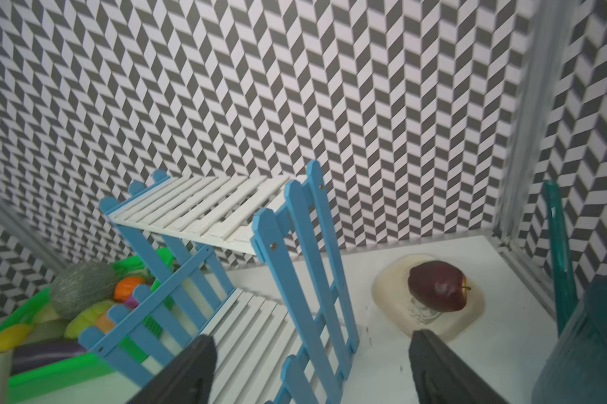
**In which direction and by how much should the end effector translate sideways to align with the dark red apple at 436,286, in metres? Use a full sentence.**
The lateral shift required before the jaws line up with the dark red apple at 436,286 is 0.218 metres right.

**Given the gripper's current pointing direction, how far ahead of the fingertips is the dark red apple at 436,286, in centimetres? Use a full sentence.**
In the pointing direction, the distance still to close between the jaws and the dark red apple at 436,286 is 19.9 centimetres.

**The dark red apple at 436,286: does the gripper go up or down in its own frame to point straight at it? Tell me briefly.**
The gripper should go down.

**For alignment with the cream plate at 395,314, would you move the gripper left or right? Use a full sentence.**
With the gripper as reference, the cream plate at 395,314 sits to the right.

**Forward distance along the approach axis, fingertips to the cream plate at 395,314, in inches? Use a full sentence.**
In the gripper's forward direction, the gap from the tips to the cream plate at 395,314 measures 8.0 inches.

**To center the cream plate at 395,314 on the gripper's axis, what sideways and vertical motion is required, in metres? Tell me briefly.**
Move the gripper 0.172 metres right and 0.232 metres down.

